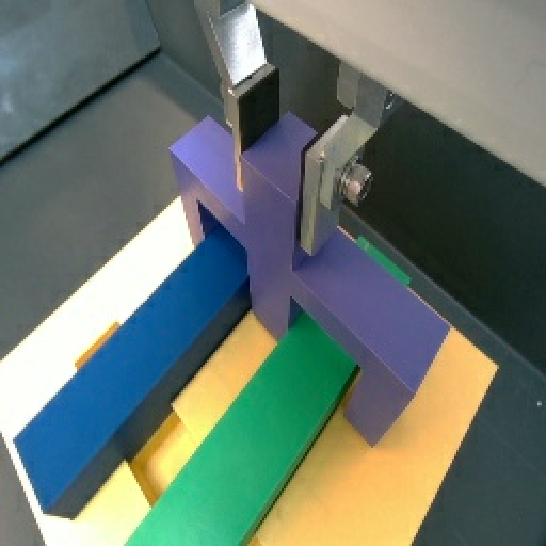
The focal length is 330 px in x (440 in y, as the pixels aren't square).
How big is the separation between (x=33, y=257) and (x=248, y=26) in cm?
29.7

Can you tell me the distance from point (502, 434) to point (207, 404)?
8.19 inches

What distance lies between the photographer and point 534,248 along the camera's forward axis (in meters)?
0.219

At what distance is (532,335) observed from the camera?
245 mm

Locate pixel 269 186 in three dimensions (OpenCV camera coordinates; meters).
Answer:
(0.001, -0.026, 0.135)

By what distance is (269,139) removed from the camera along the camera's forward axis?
14.4 centimetres

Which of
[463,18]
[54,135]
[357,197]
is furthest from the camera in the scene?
[54,135]

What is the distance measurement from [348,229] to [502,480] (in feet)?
0.605

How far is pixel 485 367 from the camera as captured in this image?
0.658ft

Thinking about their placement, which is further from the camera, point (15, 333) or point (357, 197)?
point (15, 333)

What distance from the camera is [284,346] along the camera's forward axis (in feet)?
0.604

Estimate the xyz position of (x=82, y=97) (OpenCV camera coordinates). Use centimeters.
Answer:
(-22.7, -16.2, 40.5)

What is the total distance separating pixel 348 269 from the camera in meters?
0.156

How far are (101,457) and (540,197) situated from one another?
277 millimetres

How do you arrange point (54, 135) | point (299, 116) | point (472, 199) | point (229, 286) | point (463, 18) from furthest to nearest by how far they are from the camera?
1. point (54, 135)
2. point (299, 116)
3. point (472, 199)
4. point (229, 286)
5. point (463, 18)

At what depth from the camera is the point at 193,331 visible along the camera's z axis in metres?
0.190

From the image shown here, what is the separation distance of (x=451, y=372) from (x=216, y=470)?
0.474 feet

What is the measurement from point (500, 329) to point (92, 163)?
41.3 cm

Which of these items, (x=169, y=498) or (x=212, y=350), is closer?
(x=169, y=498)

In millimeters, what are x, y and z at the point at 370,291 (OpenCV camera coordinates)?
(47, 6, 150)

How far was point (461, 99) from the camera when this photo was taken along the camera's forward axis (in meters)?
0.064

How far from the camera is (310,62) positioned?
285 mm

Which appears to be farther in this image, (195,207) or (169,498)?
(195,207)
